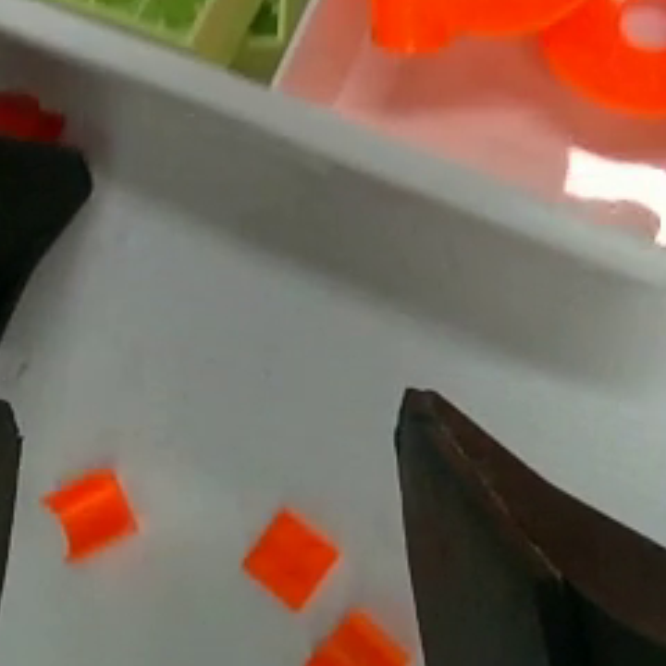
If each object's y is its pixel distance from the top edge of the image, which is farther from zero, the small orange lego at (359, 659) or the orange square at (289, 559)? The small orange lego.
If you spun the picture half a turn, which of the small orange lego at (359, 659) or the orange square at (289, 559) would sit lower in the frame? The orange square.
